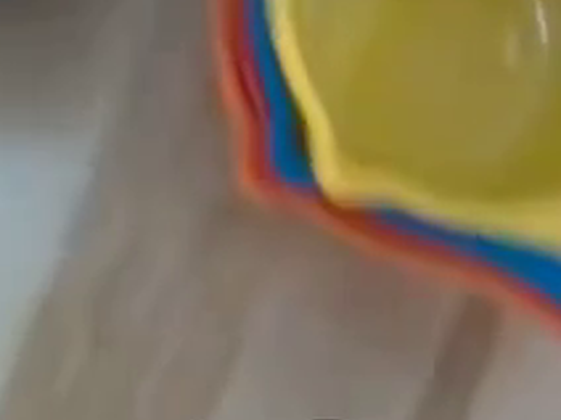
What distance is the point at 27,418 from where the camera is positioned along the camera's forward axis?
0.613ft

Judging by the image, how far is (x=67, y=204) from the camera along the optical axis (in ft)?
0.624

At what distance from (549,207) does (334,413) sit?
78 millimetres

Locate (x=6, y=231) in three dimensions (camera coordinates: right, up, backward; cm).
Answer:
(-6.1, -0.5, -18.7)

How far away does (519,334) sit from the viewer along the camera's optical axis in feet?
0.685

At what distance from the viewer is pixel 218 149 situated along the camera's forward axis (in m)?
0.197

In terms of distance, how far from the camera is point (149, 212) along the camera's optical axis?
0.635 feet

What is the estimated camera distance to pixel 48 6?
0.626 ft

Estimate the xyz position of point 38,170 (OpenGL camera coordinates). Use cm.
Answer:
(-5.4, 0.9, -18.9)

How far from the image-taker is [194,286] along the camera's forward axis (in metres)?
0.195

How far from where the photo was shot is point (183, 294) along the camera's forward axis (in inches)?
7.65

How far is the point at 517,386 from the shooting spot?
20.8cm

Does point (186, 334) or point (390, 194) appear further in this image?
point (186, 334)

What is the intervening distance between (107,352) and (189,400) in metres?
0.022

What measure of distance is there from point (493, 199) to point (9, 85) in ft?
0.349

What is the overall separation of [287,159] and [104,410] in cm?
8.0

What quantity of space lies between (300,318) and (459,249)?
5.7 cm

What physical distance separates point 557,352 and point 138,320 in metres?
0.100

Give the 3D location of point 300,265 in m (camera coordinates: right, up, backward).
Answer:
(0.004, -0.013, -0.200)
